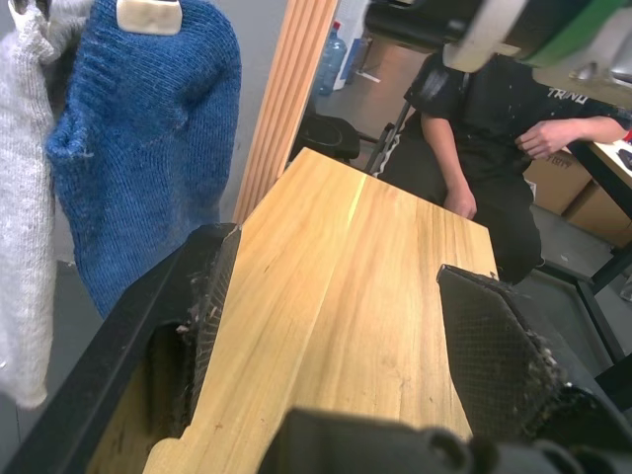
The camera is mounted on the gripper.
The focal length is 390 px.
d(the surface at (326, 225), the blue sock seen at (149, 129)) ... 307 mm
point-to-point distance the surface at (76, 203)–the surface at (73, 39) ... 37 mm
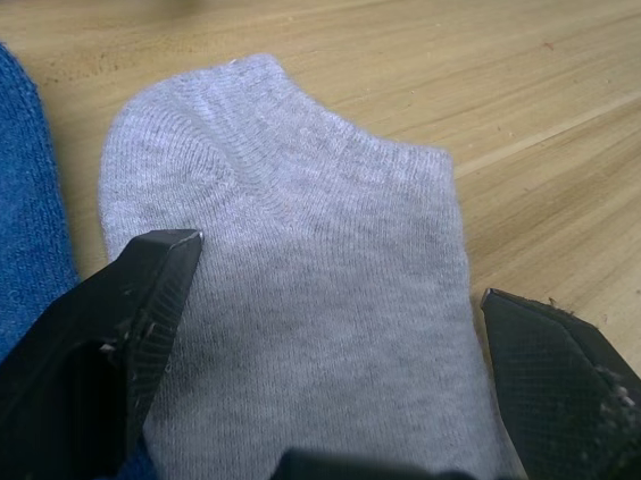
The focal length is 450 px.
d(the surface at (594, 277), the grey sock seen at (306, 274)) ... 86 mm
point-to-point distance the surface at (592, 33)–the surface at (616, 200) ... 89 mm
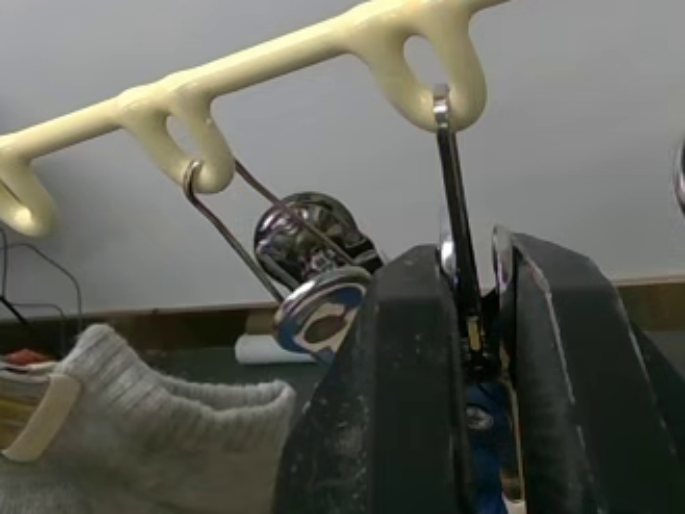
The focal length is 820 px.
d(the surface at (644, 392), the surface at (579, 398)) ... 6 mm
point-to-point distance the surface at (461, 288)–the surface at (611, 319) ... 23 mm
